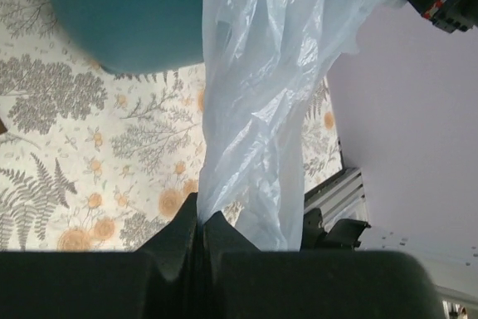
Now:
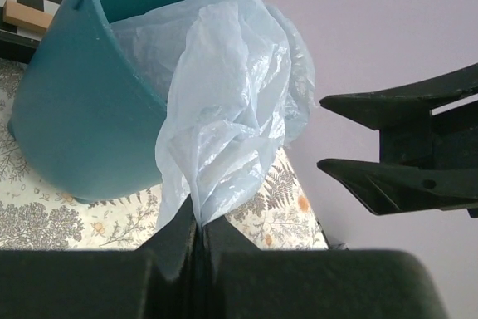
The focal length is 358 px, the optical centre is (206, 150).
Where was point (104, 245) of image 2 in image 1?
[124, 119]
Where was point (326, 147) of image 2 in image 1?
[369, 67]
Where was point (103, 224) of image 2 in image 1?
[126, 98]
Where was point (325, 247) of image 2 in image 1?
[339, 167]
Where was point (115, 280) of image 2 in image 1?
on the gripper
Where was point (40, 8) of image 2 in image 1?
out of view
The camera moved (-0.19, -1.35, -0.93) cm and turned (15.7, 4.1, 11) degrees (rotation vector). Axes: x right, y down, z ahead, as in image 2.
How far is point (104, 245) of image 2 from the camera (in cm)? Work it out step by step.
Same point in image 1: (124, 119)
Lens distortion: small
Without the rotation = (124, 119) rotated by (-15.7, -4.1, -11) degrees = (100, 237)
Shift in y = 237 - 245 = -8 px, too small to triangulate
Depth by eye ~ 47.1 cm
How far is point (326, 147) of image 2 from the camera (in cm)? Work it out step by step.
Same point in image 1: (369, 67)
Lens distortion: small
Without the rotation = (369, 67) rotated by (-15.7, -4.1, -11) degrees = (326, 142)
Shift in y = 142 - 147 = -5 px, too small to triangulate
Depth by eye ~ 87.5 cm
